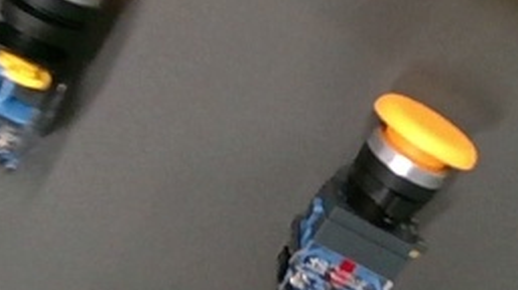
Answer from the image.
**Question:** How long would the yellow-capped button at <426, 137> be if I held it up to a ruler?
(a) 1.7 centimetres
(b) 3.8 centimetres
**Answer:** b

